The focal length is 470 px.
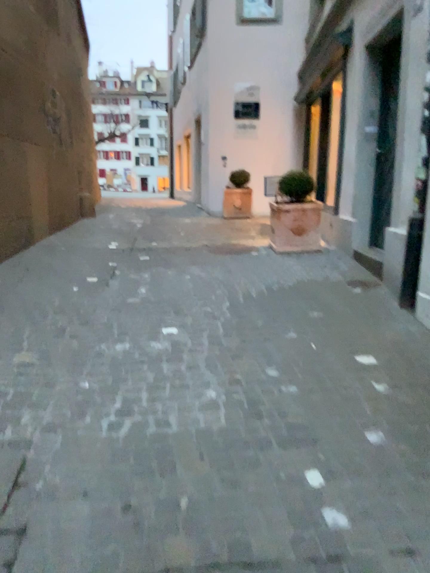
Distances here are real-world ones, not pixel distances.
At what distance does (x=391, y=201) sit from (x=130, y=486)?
3121mm

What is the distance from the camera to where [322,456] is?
6.14 feet

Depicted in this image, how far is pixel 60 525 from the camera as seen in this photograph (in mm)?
1546

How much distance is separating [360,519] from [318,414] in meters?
0.64

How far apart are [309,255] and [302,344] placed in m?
2.16

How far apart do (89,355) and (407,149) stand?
2714 mm

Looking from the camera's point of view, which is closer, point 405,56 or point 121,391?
point 121,391

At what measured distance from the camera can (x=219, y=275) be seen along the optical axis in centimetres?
431

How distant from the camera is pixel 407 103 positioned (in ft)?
11.5

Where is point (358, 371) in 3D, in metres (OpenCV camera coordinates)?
(0.79, 0.50, 2.58)

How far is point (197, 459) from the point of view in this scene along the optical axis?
186 centimetres

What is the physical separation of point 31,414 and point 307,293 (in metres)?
2.32

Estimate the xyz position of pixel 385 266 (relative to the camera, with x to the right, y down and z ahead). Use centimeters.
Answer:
(140, -11, 385)

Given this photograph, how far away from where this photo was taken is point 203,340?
300 cm

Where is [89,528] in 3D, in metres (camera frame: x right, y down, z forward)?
(-0.40, 0.80, 1.52)

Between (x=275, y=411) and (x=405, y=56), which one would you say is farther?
(x=405, y=56)

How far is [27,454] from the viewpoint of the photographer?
1.91m

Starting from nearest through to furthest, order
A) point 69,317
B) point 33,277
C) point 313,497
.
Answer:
point 313,497, point 69,317, point 33,277

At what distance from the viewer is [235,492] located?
5.51 ft

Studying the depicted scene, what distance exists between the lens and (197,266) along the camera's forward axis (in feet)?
15.1

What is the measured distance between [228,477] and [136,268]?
3057 mm

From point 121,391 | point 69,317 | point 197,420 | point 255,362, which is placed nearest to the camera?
point 197,420
